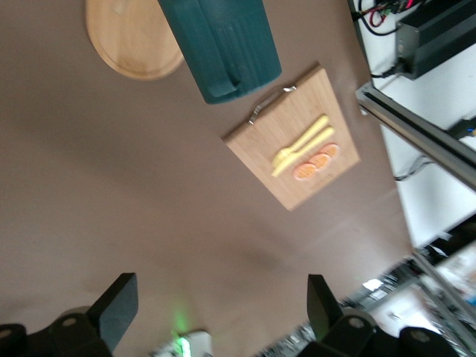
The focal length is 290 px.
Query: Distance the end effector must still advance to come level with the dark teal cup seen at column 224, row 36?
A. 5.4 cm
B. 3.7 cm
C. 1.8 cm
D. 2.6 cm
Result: A
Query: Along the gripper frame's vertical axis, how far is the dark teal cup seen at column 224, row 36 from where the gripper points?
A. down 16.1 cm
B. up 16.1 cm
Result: B
